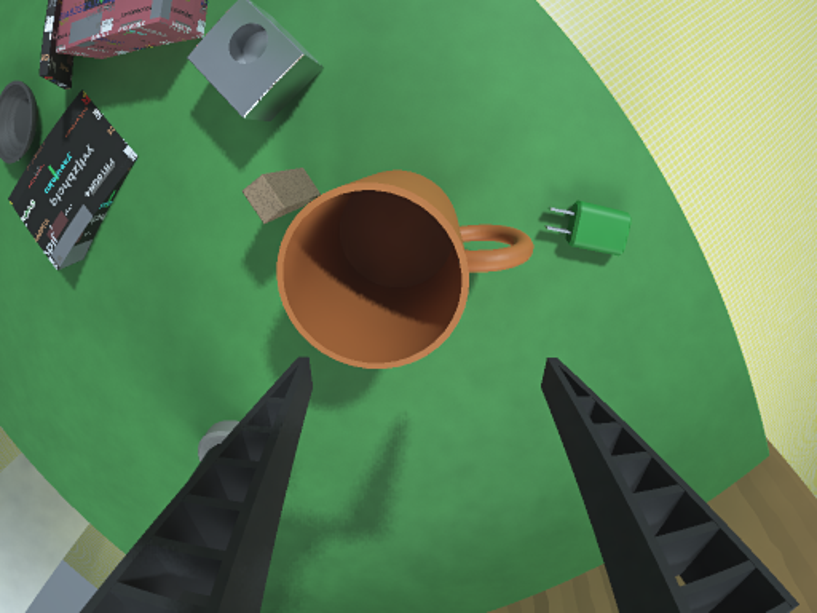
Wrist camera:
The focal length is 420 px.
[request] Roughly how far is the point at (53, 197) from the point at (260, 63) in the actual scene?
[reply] Around 23.4 cm.
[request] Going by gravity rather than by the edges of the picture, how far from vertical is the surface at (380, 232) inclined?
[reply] Around 90 degrees.
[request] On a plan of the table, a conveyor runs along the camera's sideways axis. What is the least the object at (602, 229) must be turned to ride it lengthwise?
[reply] Around 7 degrees.
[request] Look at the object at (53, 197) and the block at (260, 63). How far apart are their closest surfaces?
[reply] Around 9.8 cm.
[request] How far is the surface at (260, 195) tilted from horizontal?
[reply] Around 0 degrees.
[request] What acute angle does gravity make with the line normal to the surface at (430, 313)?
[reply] Around 90 degrees.
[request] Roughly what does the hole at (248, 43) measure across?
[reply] Around 2.6 cm.
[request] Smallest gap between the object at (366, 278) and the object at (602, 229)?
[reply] Around 3.6 cm.
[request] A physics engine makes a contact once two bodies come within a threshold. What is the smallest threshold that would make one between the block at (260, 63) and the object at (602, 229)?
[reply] Around 17.5 cm.
